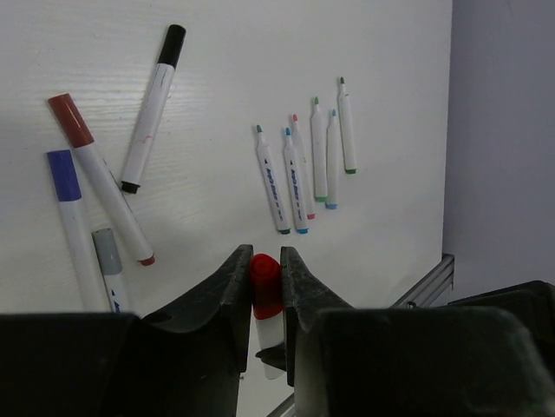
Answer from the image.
Query: Estimate the camera's range to the red cap at pixel (265,287).
Result: Maybe 0.128 m.
Query: how far is it point (292,135) to point (69,151)
Result: I'd say 0.198 m.
Query: The red cap at pixel (265,287) to point (238,279), how far?
Result: Approximately 0.029 m.
Query: How far into the scene is point (238,279), counting from the camera?
Result: 0.100 m, roughly.
Query: Tell me whether point (113,212) is closer to the camera than point (292,135). Return a boolean.
Result: true
Query: Please give distance of point (423,81) from point (113,212).
Result: roughly 0.503 m
Query: how far away is point (419,323) from the camera in this shot
Result: The depth is 0.033 m.
